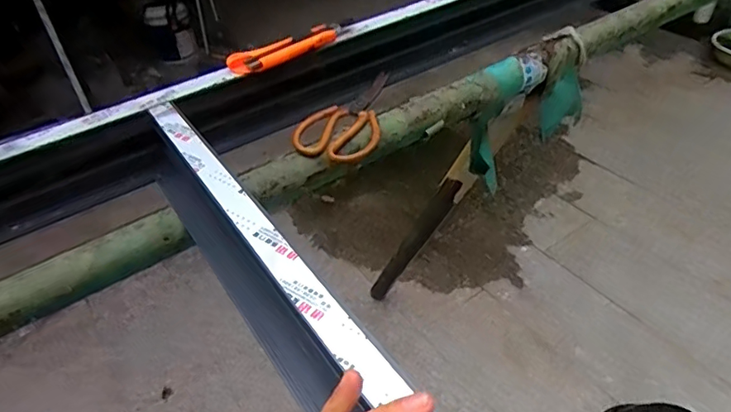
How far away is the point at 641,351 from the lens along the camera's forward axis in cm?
154.3

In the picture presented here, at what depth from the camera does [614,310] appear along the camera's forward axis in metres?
1.657

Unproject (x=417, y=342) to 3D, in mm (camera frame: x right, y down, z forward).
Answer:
(163, 430, 1640)

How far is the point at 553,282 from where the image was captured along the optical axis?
5.798 ft

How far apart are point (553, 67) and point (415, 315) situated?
1.105 metres

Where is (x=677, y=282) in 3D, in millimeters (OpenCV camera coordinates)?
(1020, 250, 1703)

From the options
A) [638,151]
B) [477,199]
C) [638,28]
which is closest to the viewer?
[638,28]

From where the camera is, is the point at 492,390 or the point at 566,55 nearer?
the point at 566,55

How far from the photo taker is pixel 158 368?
1641 millimetres

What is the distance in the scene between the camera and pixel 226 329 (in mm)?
1673

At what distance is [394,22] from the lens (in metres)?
0.720

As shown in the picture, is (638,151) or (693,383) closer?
(693,383)

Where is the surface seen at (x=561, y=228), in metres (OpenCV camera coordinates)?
(0.738, 0.085, 1.959)

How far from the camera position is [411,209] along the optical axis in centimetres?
212.0

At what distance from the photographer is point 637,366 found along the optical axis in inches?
59.40

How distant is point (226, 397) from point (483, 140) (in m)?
1.152

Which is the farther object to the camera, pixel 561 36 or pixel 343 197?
pixel 343 197

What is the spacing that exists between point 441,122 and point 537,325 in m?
1.182

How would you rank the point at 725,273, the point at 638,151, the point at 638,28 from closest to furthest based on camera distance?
the point at 638,28 → the point at 725,273 → the point at 638,151

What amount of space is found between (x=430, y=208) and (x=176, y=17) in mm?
2020

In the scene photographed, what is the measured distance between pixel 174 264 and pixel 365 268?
700 millimetres

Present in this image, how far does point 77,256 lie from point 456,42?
595mm

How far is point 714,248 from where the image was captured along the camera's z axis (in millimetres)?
1814
